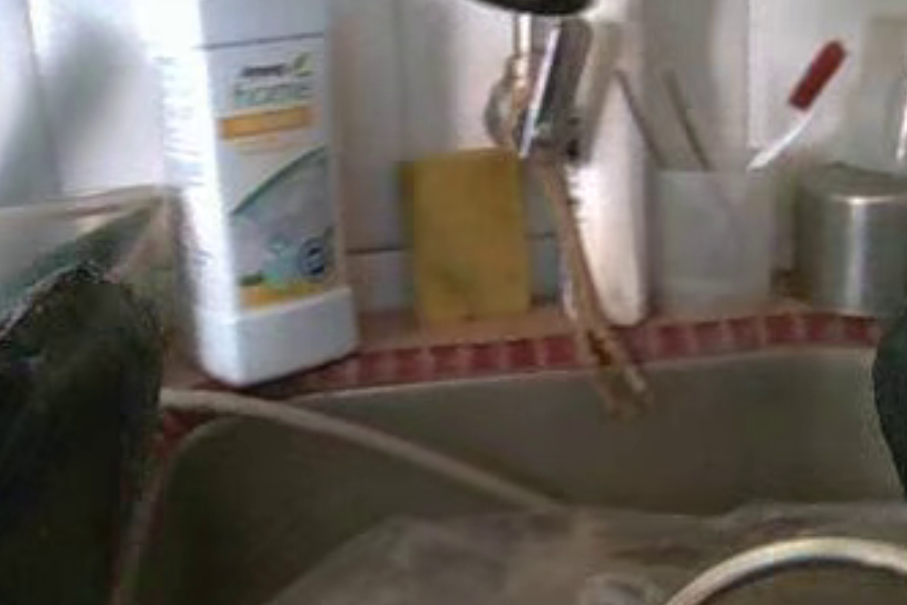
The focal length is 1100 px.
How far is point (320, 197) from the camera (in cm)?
53.1
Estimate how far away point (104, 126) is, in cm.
59.3
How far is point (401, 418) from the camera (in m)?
0.551
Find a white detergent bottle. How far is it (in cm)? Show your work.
Location: (235, 25)
Endpoints: (163, 149), (330, 122)
Span in pixels = √((330 − 163)² + (149 − 122)²) = 169 px
True span ≈ 8.0 cm
Distance from the camera = focal length × true span ÷ span in pixels = 1100 × 8.0 ÷ 169 = 52.1 cm
